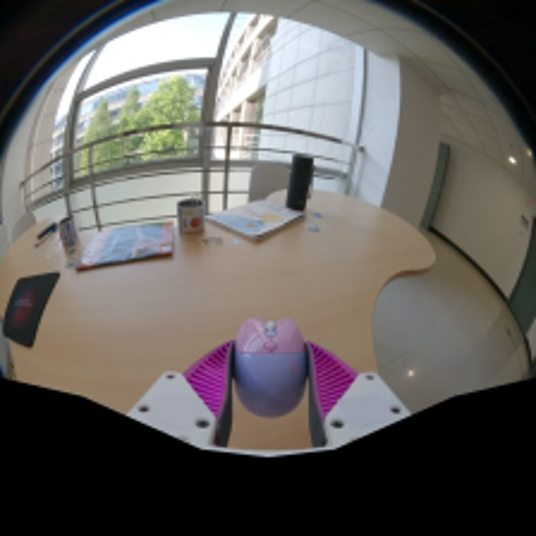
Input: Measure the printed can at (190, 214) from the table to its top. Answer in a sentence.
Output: The printed can at (190, 214) stands 0.086 m high.
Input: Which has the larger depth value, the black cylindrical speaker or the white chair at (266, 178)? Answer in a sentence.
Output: In this photo, of the black cylindrical speaker and the white chair at (266, 178), the more distant one is the white chair.
